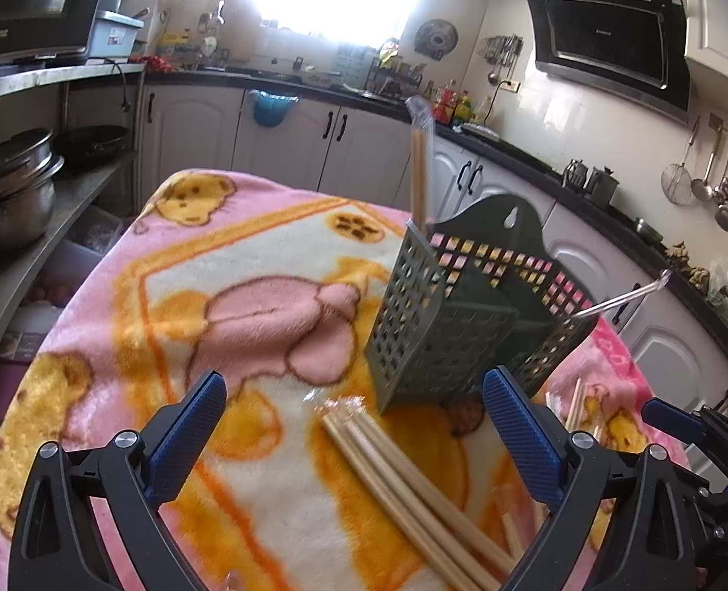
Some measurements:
What is the depth value of pixel (x=343, y=555)?
1: 134 mm
2: 260 mm
1
Let me know the depth of pixel (x=378, y=181).
1: 348 mm
2: 1483 mm
3: 718 mm
4: 3061 mm
2
From where this photo was taken, how far away is pixel (x=259, y=485)?
1: 53 mm
2: 91 mm
3: 155 mm
3
the depth at pixel (x=223, y=431)?
1: 69 mm
2: 110 mm
3: 175 mm
3
What distance is there between pixel (x=154, y=160) and pixel (x=378, y=181)?
1: 705 mm
2: 1044 mm
2
Report the depth value at pixel (x=503, y=169).
1: 574 mm
2: 971 mm
2
depth of pixel (x=154, y=160)
1: 1459 mm
2: 1004 mm
2
What distance is there between pixel (x=259, y=485) and pixel (x=284, y=33)?
1: 3185 mm
2: 1957 mm
3: 1202 mm
2
